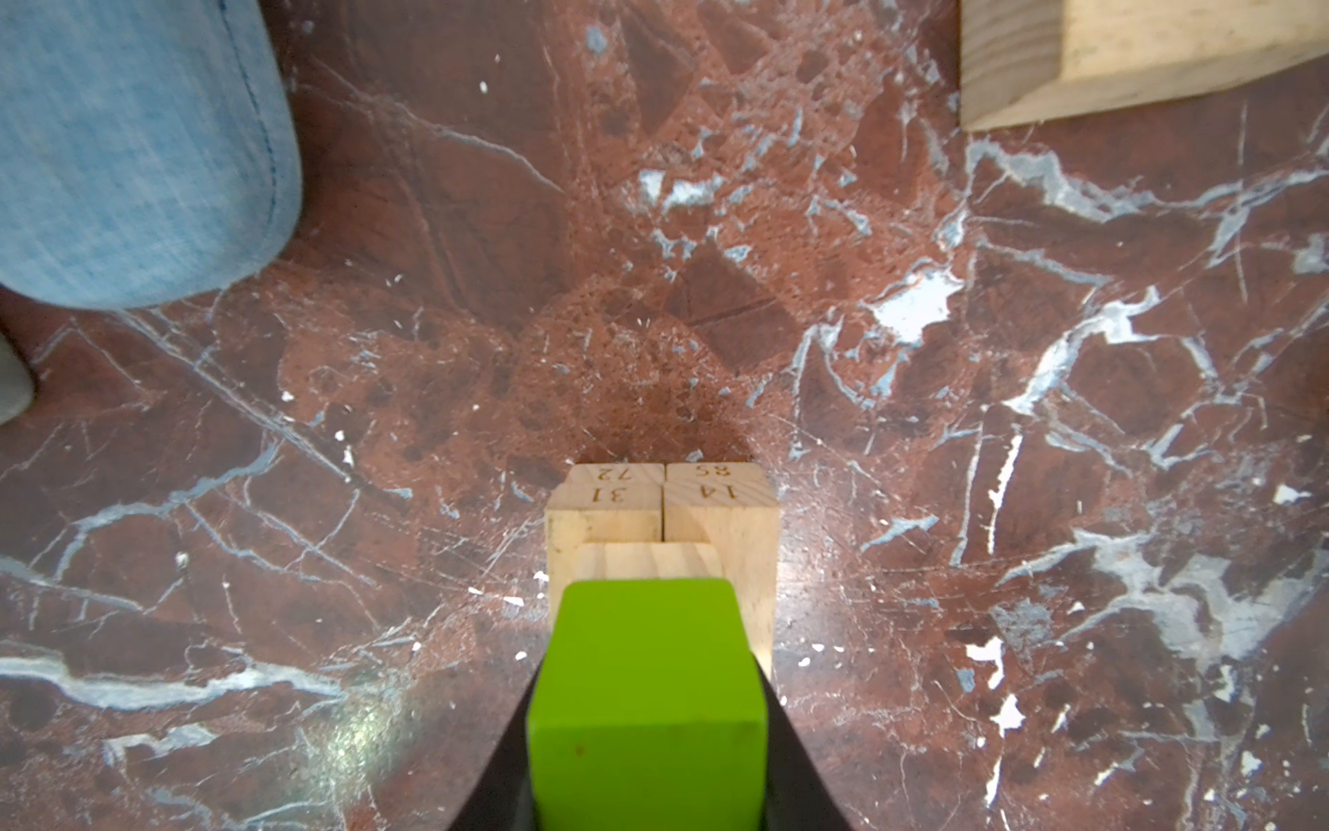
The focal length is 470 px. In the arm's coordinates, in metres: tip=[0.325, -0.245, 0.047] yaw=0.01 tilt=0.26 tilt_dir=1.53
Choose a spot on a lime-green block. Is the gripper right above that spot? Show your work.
Lime-green block: at (648, 647)
Where the gripper would land: (655, 573)
Error right in the image ~ -0.002 m
Error up in the image ~ 0.024 m, ignoring height (the point only appears below the landing spot because of the viewpoint)
Image right, in the arm's axes = (cos(yaw), sin(yaw)) = (cos(0.01), sin(0.01)) = (1.000, 0.010)
Image up, in the arm's axes = (-sin(yaw), cos(yaw)) = (-0.010, 1.000)
Move = error right * image right + error up * image up = -0.002 * (1.000, 0.010) + 0.024 * (-0.010, 1.000) = (-0.002, 0.024) m
Goal = tip + move = (0.325, -0.245) + (-0.002, 0.024) = (0.323, -0.221) m
Length of the move = sqrt((-0.002)**2 + 0.024**2) = 0.024 m
Lined up (within 0.02 m)? 0.024 >= 0.02, so no
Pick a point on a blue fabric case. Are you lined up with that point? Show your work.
Blue fabric case: at (129, 143)
Where the gripper would land: (655, 573)
Error right in the image ~ -0.088 m
Error up in the image ~ 0.095 m
Image right, in the arm's axes = (cos(yaw), sin(yaw)) = (cos(0.01), sin(0.01)) = (1.000, 0.010)
Image up, in the arm's axes = (-sin(yaw), cos(yaw)) = (-0.010, 1.000)
Move = error right * image right + error up * image up = -0.088 * (1.000, 0.010) + 0.095 * (-0.010, 1.000) = (-0.089, 0.094) m
Goal = tip + move = (0.325, -0.245) + (-0.089, 0.094) = (0.236, -0.151) m
Length of the move = sqrt((-0.089)**2 + 0.094**2) = 0.129 m
Lined up (within 0.02 m)? 0.129 >= 0.02, so no
